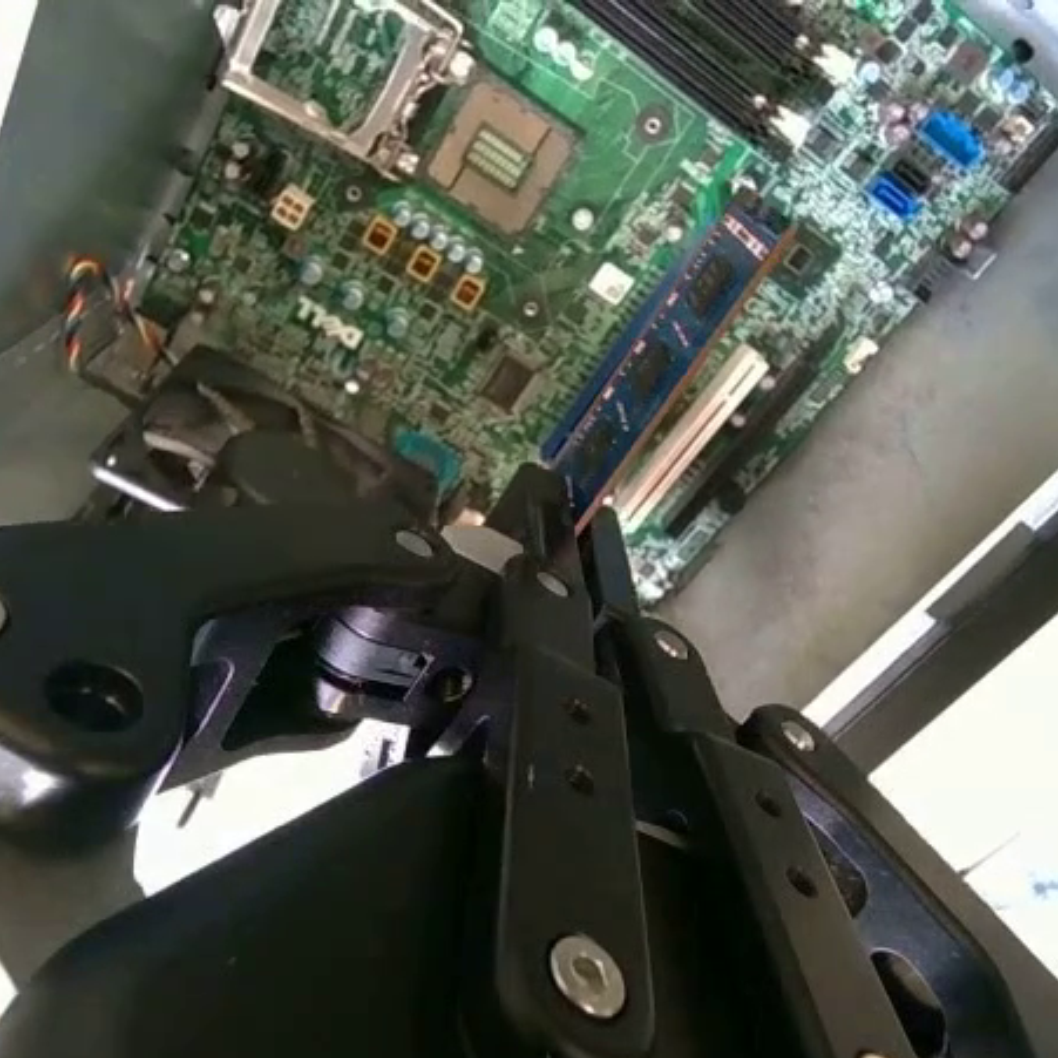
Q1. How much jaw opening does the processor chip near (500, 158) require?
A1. 1.6 inches.

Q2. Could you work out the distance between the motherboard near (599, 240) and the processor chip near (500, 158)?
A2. 1.8 inches.

